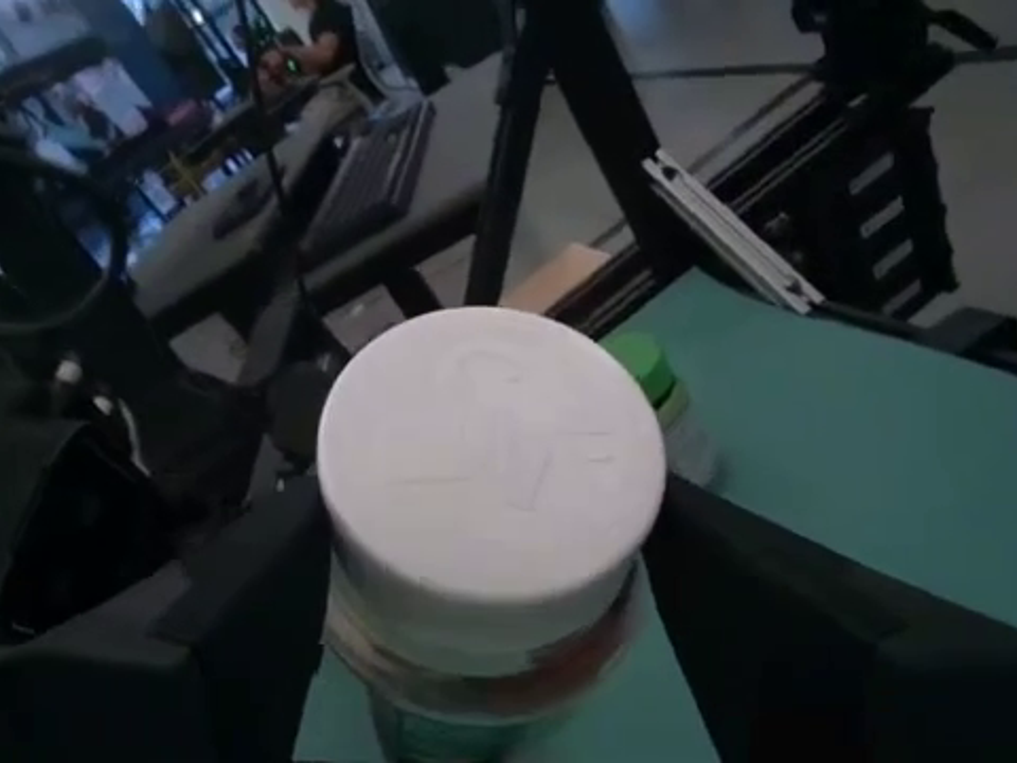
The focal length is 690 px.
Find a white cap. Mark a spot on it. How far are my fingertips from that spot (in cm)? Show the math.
Where the fingertips would meet: pixel (489, 507), depth ≈ 11.0 cm
White cap: pixel (492, 444), depth ≈ 9.4 cm
Ahead = object depth - fingertip depth = 9.4 - 11.0 = -1.6 cm
Right of the fingertips ≈ -0.1 cm
Down from the fingertips ≈ -1.1 cm
Distance = sqrt(ahead^2 + right^2 + down^2) = sqrt((-1.6)^2 + (-0.1)^2 + (-1.1)^2) = 1.9 cm
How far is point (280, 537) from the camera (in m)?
0.08
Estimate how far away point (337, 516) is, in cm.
8.9
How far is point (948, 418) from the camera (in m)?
0.33
